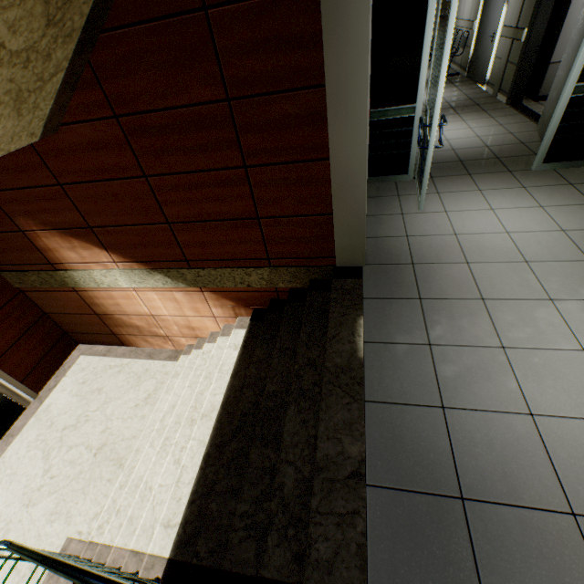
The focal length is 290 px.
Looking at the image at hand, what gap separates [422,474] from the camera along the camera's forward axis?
1.66m

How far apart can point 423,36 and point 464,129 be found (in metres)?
2.85

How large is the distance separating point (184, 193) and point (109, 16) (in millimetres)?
1262

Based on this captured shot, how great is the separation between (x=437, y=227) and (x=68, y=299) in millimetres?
5204

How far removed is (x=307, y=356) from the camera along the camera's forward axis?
255 centimetres

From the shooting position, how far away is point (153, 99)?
2.28 m

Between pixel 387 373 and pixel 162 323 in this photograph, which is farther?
pixel 162 323

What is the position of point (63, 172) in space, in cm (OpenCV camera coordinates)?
(-225, -118, 287)

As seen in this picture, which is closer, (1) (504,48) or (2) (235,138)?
(2) (235,138)

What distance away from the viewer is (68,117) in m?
2.49

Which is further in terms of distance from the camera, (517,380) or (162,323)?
(162,323)

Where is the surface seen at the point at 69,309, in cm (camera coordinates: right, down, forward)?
(-349, 28, 459)

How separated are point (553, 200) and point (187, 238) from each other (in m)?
4.22

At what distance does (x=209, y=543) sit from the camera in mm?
1996

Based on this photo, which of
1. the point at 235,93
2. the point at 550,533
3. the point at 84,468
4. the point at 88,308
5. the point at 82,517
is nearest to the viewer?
the point at 550,533

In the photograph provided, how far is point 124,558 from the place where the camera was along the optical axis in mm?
2564

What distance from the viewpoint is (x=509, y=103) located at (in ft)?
19.7

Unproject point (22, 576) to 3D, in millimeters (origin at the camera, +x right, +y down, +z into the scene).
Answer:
(-2776, 2926, 3006)

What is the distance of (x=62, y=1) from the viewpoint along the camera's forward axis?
1.57 m

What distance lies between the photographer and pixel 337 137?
2236mm

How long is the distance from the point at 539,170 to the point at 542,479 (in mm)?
4076

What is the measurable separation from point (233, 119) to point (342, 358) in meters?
2.06

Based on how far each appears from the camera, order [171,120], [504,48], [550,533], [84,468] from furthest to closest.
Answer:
[504,48] → [84,468] → [171,120] → [550,533]
